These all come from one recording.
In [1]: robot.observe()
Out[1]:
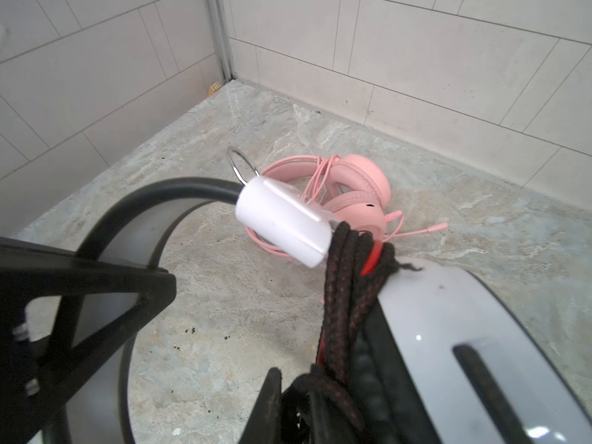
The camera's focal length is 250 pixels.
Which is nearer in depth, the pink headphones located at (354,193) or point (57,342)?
Pretty sure it's point (57,342).
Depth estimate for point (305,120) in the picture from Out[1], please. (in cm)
Estimated at 58.1 cm.
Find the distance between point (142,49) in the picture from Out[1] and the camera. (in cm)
The depth is 53.5 cm.
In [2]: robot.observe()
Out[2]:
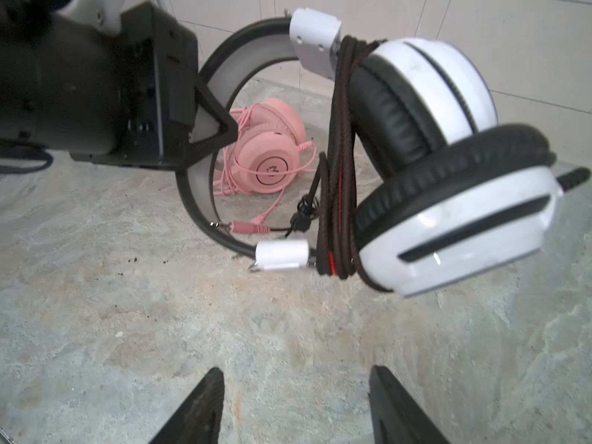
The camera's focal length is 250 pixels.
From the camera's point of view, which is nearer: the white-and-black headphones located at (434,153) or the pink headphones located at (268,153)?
Going with the white-and-black headphones.
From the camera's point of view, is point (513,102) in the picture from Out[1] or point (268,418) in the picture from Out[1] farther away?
point (513,102) in the picture from Out[1]
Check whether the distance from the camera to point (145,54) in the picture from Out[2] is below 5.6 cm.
No
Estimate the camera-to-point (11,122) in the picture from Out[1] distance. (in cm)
Approximately 41.2 cm.
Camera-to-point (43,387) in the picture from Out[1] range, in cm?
Approximately 9.0 cm.
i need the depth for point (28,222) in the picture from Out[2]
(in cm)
Estimated at 41.9 cm.
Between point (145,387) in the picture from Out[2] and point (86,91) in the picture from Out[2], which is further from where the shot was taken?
My answer is point (145,387) in the picture from Out[2].
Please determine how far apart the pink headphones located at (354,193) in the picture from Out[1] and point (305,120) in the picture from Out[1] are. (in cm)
My estimate is 32.0 cm.
